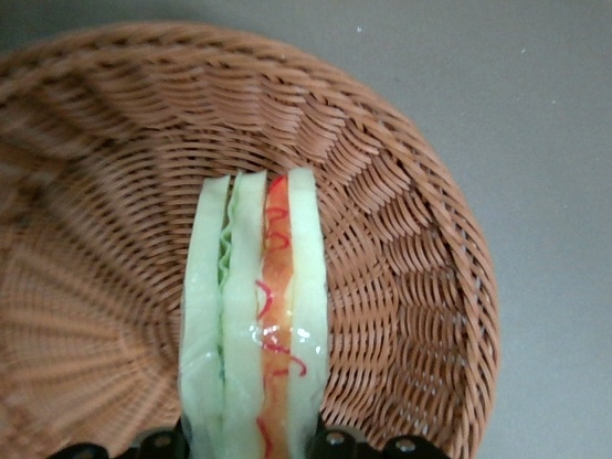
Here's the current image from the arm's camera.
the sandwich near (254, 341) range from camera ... 0.126 m.
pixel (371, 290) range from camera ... 0.228 m.
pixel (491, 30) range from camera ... 0.238 m.
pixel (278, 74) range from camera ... 0.176 m.
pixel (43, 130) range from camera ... 0.190 m.
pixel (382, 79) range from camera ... 0.239 m.
